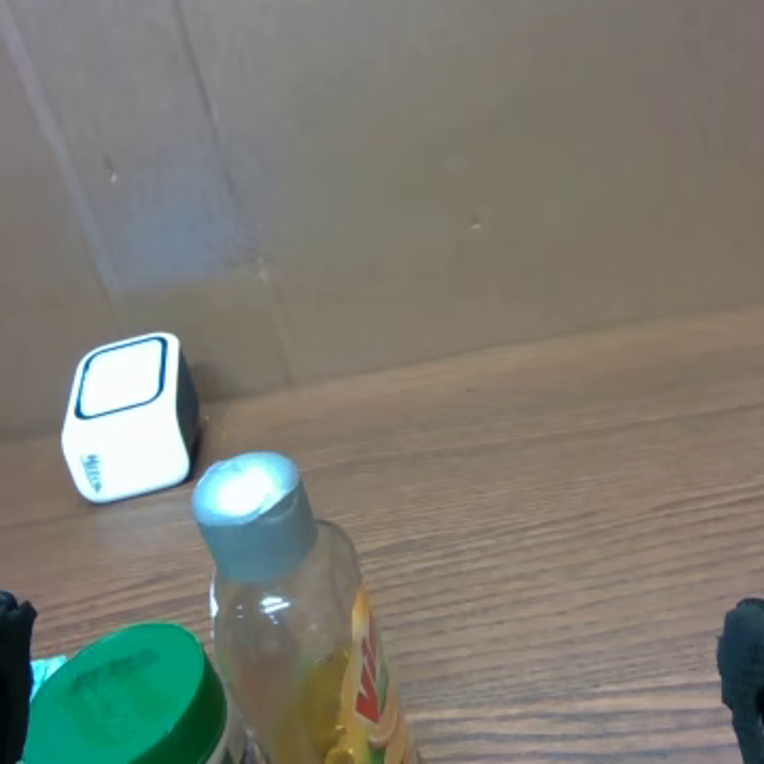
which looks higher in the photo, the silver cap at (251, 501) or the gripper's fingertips The silver cap at (251, 501).
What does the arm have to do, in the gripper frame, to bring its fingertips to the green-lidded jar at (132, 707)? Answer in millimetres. Left 89 millimetres, down 127 millimetres and forward 93 millimetres.
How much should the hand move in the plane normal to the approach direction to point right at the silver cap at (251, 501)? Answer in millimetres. Left 38 millimetres and down 35 millimetres.
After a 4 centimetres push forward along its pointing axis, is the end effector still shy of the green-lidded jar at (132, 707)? Yes.
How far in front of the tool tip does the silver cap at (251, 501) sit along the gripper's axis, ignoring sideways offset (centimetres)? 8.2 centimetres.
